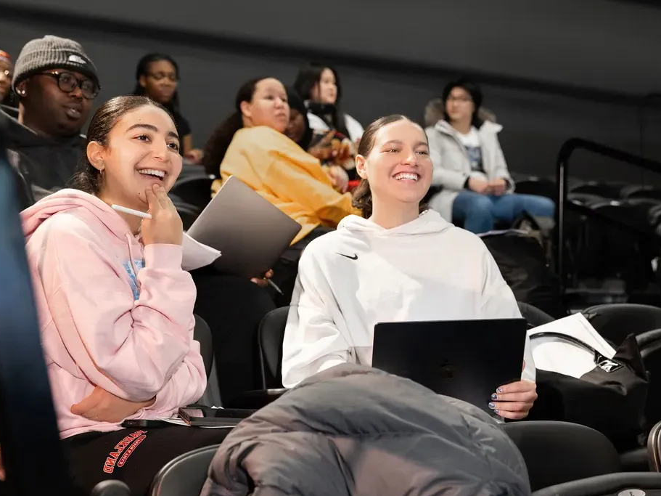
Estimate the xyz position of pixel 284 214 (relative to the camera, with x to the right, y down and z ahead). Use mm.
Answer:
(-131, -95, 2506)

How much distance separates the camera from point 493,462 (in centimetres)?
106

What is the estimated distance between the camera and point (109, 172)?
1.87 metres

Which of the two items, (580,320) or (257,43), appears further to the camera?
(257,43)

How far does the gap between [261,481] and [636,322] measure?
77.4 inches

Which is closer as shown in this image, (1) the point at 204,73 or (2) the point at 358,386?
(2) the point at 358,386

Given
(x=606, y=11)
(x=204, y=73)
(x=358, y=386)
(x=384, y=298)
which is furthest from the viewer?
(x=606, y=11)

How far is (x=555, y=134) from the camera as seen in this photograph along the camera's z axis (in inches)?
257

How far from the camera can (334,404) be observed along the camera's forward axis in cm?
107

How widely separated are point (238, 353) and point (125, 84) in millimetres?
2535

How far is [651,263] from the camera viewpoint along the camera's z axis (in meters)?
4.37

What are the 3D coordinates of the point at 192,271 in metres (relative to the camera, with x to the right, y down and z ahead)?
(-0.38, 0.07, 2.43)

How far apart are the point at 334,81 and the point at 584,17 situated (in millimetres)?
3231

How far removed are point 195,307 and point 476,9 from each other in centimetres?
436

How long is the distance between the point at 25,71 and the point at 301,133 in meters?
1.28

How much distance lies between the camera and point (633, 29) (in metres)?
6.68

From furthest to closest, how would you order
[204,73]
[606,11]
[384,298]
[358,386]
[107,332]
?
[606,11] > [204,73] > [384,298] > [107,332] > [358,386]

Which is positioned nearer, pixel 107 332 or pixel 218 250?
pixel 107 332

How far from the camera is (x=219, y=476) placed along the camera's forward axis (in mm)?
1102

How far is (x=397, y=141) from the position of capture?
7.38 feet

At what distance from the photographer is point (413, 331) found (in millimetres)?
1673

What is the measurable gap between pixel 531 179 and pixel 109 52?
292 centimetres

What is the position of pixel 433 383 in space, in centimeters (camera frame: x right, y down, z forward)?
(20, 26, 171)
